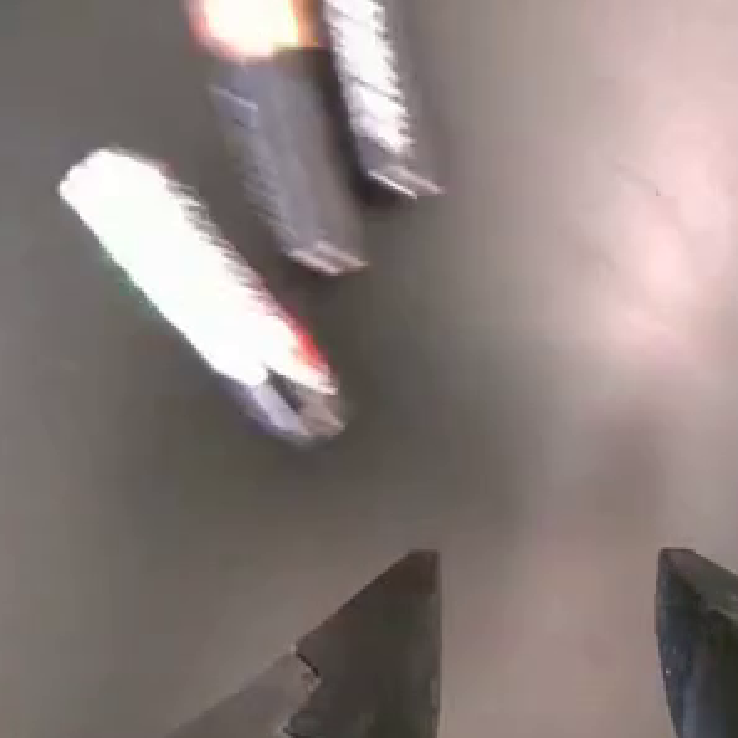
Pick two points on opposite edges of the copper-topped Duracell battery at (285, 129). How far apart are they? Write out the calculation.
Actual size ≈ 1.6 cm
Edges: (235, 144), (328, 117)
Size in pixels = sqrt((328 - 235)^2 + (144 - 117)^2) = 97 px
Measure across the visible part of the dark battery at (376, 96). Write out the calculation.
Actual size ≈ 1.2 cm
Edges: (347, 102), (415, 89)
Size in pixels = sqrt((415 - 347)^2 + (102 - 89)^2) = 69 px
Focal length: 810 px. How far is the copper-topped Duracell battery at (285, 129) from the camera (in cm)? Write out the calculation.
Distance = focal length * actual size / size in pixels = 810 * 1.6 / 97 = 13.4 cm
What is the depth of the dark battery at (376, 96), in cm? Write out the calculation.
Distance = focal length * actual size / size in pixels = 810 * 1.2 / 69 = 14.1 cm
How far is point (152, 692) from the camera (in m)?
0.15
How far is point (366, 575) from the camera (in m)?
0.15
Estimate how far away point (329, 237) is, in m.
0.14
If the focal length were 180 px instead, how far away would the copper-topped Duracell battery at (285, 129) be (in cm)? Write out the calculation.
Distance = focal length * actual size / size in pixels = 180 * 1.6 / 97 = 3.0 cm
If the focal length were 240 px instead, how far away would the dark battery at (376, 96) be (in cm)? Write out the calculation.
Distance = focal length * actual size / size in pixels = 240 * 1.2 / 69 = 4.2 cm
